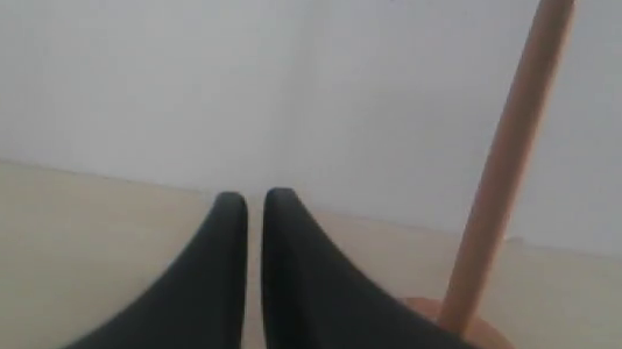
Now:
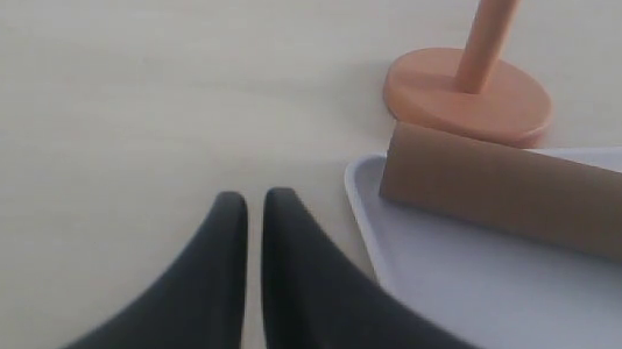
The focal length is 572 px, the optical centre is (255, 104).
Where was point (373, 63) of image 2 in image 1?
hidden
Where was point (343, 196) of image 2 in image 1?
out of view
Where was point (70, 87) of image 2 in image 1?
[61, 306]
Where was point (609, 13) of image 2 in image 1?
[577, 270]
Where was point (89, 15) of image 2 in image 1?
[90, 227]
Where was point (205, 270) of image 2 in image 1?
on the gripper
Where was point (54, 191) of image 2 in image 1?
out of view
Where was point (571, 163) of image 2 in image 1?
out of view
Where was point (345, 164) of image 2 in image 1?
out of view
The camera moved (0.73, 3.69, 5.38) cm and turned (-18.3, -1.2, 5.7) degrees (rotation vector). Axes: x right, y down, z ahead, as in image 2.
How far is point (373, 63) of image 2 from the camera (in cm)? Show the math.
In image 1: hidden, so can't triangulate
Depth ≈ 53.1 cm
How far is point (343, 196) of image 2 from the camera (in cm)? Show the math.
In image 1: out of view, so can't triangulate
Depth ≈ 38.0 cm
